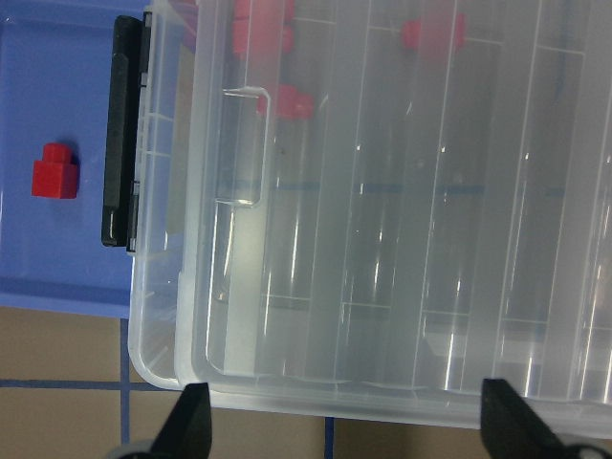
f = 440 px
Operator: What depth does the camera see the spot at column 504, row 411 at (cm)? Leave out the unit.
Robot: 12.6
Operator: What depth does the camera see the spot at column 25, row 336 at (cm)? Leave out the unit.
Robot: 50.0
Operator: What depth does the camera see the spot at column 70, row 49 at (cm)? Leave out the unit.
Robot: 47.1
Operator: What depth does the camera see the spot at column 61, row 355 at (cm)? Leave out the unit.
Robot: 50.3
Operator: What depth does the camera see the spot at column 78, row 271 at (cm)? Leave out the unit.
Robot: 49.4
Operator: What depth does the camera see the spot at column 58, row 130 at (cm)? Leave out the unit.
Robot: 47.9
